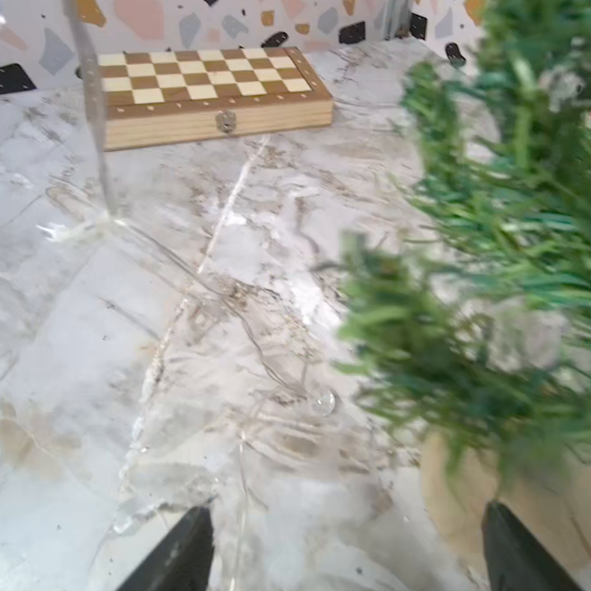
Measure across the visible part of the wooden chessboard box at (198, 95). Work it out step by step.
Physical size ≈ 22.0 cm
Opposite edges: (105, 102), (325, 87)
Apparent size = √((325 - 105)² + (102 - 87)²) = 221 px
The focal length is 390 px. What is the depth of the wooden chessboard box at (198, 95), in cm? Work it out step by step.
Distance from the camera = focal length · physical size / apparent size = 390 · 22.0 / 221 = 38.8 cm
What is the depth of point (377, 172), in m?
0.41
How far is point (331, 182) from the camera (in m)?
0.39
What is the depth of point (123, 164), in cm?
36.4
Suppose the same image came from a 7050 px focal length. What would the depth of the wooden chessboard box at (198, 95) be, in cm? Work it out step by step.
Distance from the camera = focal length · physical size / apparent size = 7050 · 22.0 / 221 = 701.8 cm
